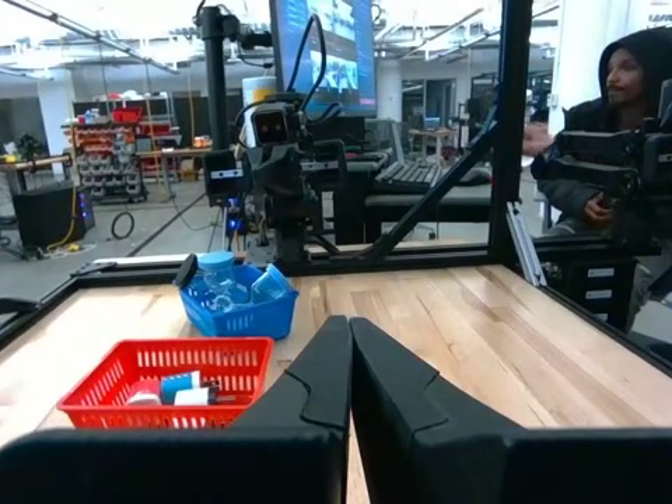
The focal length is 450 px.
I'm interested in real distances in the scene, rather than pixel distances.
The distance of the point at column 161, row 367 from the point at column 405, row 191 is about 76.6cm.
Relative to the camera, the point at column 161, row 367 sits at a depth of 46.4cm.
Of the point at column 314, row 464 and the point at column 238, row 321, the one in front from the camera's view is the point at column 314, row 464.
Between the point at column 410, row 419 and the point at column 228, row 359, the one lying at greater depth is the point at column 228, row 359.
The camera sees the point at column 405, row 191 at a depth of 109.4cm.
As far as I can tell, the point at column 315, row 234 is 79.4cm from the camera.
The 3D distance between the point at column 410, row 419 and the point at column 314, row 464 comes to 3.0cm.
